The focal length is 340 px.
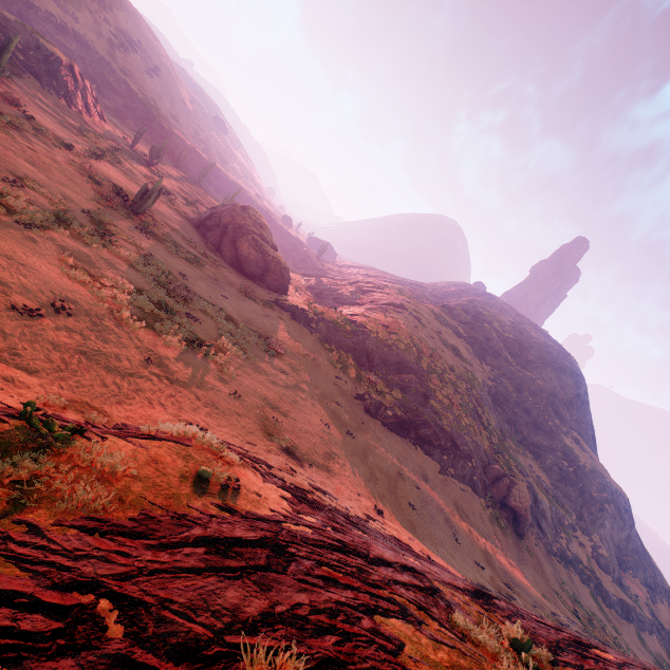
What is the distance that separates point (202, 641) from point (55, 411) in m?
6.95

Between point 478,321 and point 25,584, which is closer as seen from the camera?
point 25,584

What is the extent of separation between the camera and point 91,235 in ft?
51.8

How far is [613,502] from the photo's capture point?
44.5 metres

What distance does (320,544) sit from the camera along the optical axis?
5.13 m

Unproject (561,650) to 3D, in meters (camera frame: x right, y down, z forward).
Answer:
(3.88, 5.39, 5.79)

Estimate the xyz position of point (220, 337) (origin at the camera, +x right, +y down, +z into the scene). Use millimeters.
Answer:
(-5852, 137, 17266)

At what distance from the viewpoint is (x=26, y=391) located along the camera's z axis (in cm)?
735

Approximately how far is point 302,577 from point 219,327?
15.9 m

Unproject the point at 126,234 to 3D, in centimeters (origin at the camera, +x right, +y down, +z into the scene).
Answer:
(-1158, -560, 1875)

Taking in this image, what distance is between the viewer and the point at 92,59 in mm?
51749

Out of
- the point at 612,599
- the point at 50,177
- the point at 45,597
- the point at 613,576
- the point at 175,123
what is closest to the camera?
the point at 45,597

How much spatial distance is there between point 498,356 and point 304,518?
5357cm

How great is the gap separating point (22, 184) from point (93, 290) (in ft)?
23.4

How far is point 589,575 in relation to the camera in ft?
108

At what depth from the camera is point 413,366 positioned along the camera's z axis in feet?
105

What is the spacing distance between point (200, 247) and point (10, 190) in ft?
45.6

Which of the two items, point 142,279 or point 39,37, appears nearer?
point 142,279

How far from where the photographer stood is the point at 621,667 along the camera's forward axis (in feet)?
19.1

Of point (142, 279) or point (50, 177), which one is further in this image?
point (50, 177)

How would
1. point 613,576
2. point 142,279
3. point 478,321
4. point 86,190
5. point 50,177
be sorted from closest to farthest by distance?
1. point 142,279
2. point 50,177
3. point 86,190
4. point 613,576
5. point 478,321

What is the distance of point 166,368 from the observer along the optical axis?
39.5 ft

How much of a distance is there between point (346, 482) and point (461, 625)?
36.9 ft
